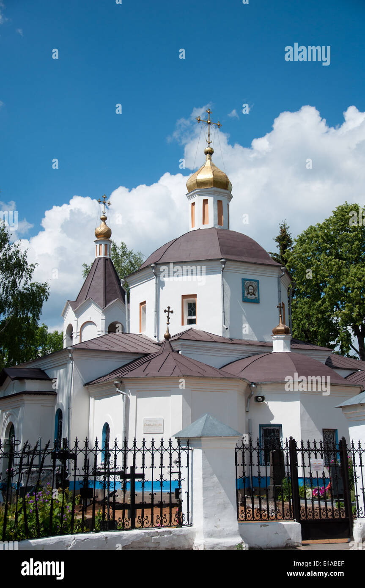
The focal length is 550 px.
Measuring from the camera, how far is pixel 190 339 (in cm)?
1703

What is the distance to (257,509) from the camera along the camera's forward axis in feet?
31.9

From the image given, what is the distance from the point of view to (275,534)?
8477 millimetres

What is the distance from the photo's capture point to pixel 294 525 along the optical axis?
864 cm

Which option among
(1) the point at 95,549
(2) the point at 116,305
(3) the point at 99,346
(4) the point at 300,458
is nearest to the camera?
(1) the point at 95,549

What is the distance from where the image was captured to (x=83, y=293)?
25969mm

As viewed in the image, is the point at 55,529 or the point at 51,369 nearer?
the point at 55,529

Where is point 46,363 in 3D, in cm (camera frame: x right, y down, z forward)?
(-472, 242, 1895)

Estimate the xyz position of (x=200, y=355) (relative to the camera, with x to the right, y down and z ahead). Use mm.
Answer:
(563, 1937, 17281)

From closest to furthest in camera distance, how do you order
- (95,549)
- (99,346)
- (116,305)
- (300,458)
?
1. (95,549)
2. (300,458)
3. (99,346)
4. (116,305)

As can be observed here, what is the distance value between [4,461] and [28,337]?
6804 mm

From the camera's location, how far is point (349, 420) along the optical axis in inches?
386

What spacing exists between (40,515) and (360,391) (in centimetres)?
1225

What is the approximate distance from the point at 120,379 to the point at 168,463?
2.84m

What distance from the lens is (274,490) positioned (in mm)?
9805

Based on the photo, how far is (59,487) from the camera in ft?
31.3

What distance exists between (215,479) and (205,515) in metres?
0.51

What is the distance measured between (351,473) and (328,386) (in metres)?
6.52

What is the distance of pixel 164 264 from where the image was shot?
1923 cm

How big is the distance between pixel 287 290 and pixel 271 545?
13569mm

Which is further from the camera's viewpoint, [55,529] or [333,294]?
[333,294]

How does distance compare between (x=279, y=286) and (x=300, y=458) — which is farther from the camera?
(x=279, y=286)
